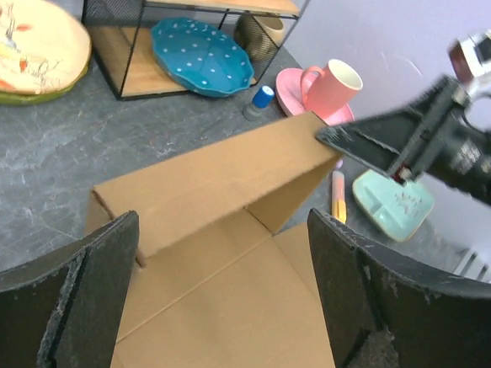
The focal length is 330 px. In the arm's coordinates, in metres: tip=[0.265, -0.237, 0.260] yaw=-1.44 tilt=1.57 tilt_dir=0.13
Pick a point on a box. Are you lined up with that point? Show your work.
Box: pixel (224, 303)
Spot straight below the gripper: (123, 340)
Offset right in the image ~ 0.109 m
Offset up in the image ~ 0.051 m
Image right, in the arm's axes = (cos(yaw), sin(yaw)) = (cos(-1.44), sin(-1.44)) = (0.130, -0.991)
Image up, in the arm's axes = (-sin(yaw), cos(yaw)) = (0.991, 0.130)
Move = offset right * image right + offset up * image up = 0.109 * (0.130, -0.991) + 0.051 * (0.991, 0.130) = (0.065, -0.101) m
Target = tip + move = (0.265, -0.237) + (0.065, -0.101) = (0.330, -0.338) m
Length of the move = sqrt(0.065**2 + (-0.101)**2) = 0.120 m
Lined up (within 0.02 m)? 0.120 >= 0.02, so no
